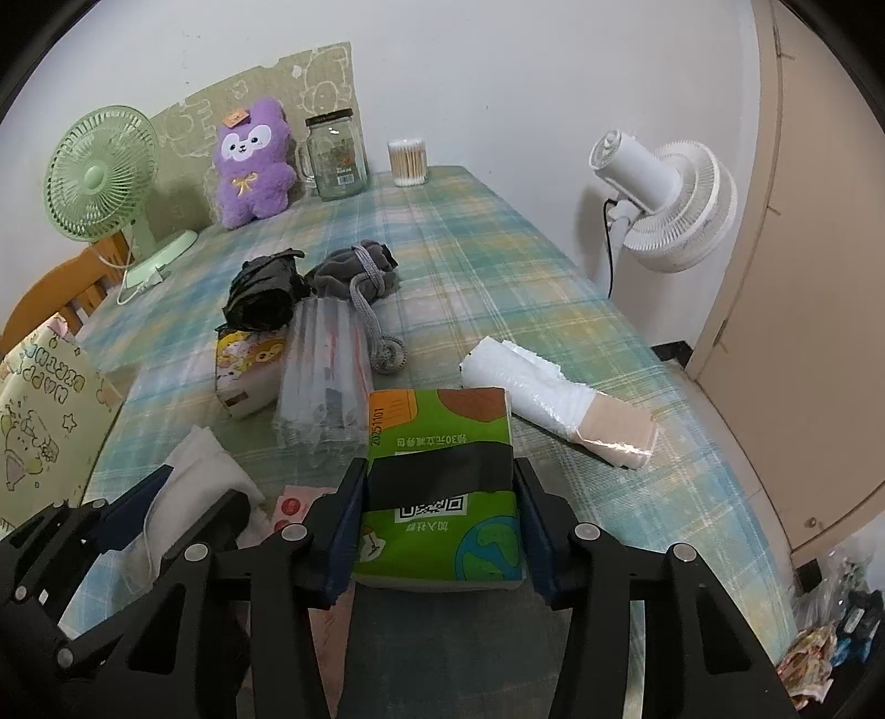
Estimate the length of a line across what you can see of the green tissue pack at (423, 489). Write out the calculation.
Actual span ≈ 4.5 cm
Opposite edges: (367, 491), (512, 488)
Apparent span = √((512 - 367)² + (491 - 488)²) = 145 px
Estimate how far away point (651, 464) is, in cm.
12.9
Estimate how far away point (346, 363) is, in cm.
16.2
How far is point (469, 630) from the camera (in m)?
0.094
